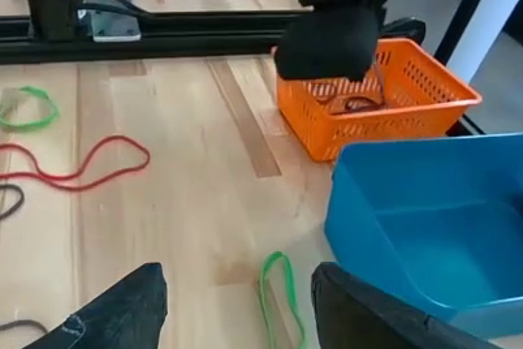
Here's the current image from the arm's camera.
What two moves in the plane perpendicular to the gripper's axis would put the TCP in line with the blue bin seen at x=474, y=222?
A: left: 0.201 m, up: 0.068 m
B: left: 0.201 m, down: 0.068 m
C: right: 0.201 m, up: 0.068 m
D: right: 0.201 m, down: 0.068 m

D: right: 0.201 m, down: 0.068 m

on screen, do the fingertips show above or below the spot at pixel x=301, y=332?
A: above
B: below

A: above

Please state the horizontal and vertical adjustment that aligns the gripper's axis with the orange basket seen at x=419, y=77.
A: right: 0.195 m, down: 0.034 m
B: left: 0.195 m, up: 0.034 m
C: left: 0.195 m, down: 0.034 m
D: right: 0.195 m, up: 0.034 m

D: right: 0.195 m, up: 0.034 m

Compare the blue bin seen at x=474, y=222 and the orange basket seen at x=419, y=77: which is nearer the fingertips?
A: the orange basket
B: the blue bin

B: the blue bin

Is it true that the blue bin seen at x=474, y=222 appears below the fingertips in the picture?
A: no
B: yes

A: no

